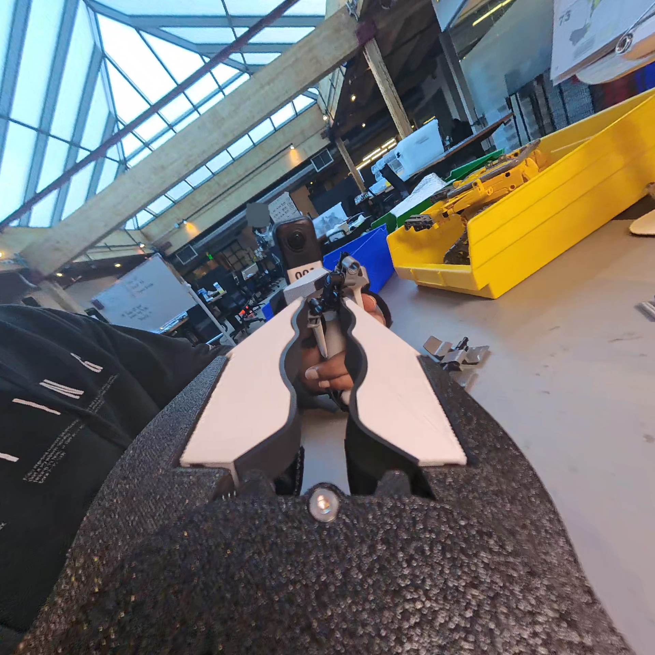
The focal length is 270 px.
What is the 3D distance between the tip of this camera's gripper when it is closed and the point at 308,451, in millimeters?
194

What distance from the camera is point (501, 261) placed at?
306mm

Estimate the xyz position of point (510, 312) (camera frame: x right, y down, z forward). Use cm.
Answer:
(19.3, -1.6, 29.0)

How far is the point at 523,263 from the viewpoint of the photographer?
0.315 m

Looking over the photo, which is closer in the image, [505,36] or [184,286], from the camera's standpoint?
[184,286]

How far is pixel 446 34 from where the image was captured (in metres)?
4.773

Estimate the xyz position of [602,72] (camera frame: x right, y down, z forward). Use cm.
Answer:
(26.2, -24.2, 26.1)

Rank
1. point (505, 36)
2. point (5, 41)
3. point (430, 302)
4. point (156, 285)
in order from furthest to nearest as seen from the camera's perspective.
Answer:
point (505, 36)
point (5, 41)
point (156, 285)
point (430, 302)

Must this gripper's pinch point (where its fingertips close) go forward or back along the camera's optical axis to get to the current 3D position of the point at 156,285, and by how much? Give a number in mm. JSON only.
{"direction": "forward", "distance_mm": 2644}

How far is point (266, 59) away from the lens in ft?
16.138

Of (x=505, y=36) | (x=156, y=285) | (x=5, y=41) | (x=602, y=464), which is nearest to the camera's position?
(x=602, y=464)

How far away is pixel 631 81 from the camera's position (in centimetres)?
315.7

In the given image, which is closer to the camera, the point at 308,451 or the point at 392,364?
the point at 392,364

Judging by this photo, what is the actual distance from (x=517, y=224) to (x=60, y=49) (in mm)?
6488

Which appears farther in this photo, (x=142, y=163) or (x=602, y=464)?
(x=142, y=163)

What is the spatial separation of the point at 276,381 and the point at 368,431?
1.22 inches

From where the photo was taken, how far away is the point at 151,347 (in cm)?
38.3

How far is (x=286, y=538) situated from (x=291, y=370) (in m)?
0.060

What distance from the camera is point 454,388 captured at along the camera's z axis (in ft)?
0.268

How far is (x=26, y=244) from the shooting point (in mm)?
4512

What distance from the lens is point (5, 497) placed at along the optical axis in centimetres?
18.5

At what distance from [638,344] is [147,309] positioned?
133.05 inches

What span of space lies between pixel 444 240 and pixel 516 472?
1.620ft

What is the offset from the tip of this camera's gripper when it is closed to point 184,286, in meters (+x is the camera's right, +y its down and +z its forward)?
(-1.485, -0.416, 2.699)

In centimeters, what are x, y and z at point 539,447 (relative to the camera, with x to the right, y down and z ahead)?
(13.0, 7.3, 16.8)

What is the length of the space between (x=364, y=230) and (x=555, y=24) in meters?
2.162

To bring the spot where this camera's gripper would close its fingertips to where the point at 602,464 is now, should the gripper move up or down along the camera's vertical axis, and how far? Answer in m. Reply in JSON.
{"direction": "down", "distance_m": 0.087}
